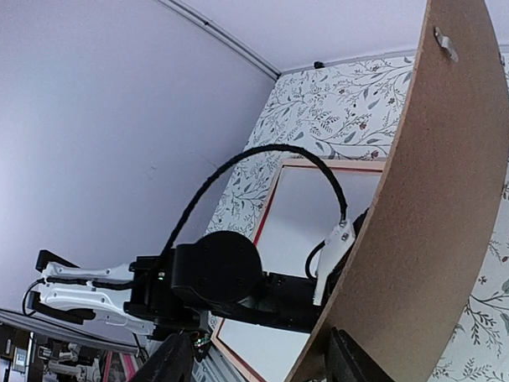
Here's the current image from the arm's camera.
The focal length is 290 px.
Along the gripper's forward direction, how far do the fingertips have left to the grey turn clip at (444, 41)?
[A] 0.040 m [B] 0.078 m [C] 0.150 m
[B] 0.078 m
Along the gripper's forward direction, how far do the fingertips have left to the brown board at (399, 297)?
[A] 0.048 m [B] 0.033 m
[B] 0.033 m
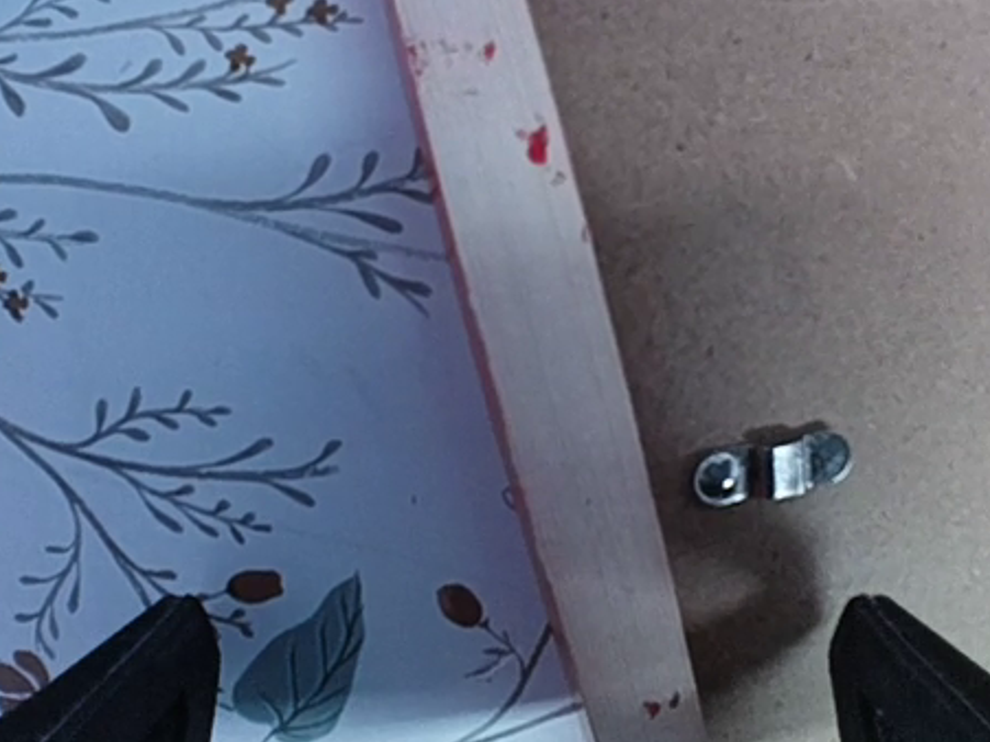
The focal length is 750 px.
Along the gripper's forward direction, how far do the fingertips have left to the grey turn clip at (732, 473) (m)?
0.015 m.
